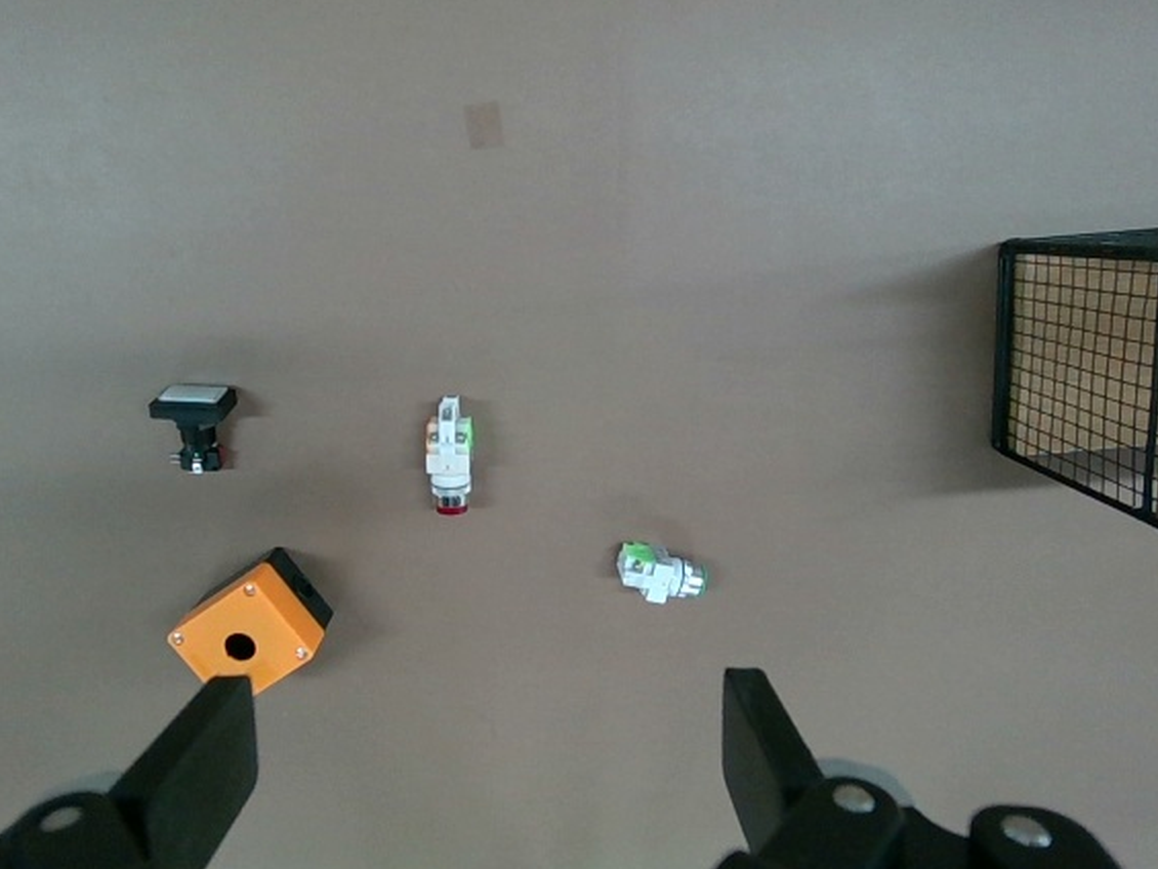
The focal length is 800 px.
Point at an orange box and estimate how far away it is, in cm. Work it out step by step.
Position in the image: (261, 626)
Opposite edges: (220, 588), (287, 674)
Size in the image = sqrt((287 - 220)^2 + (674 - 588)^2) = 109 px
Physical size: about 7.5 cm
Distance from the camera = focal length * physical size / size in the image = 800 * 7.5 / 109 = 55.0 cm
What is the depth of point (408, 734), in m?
0.64
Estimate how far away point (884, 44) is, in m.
0.54
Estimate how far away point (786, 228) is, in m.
0.56
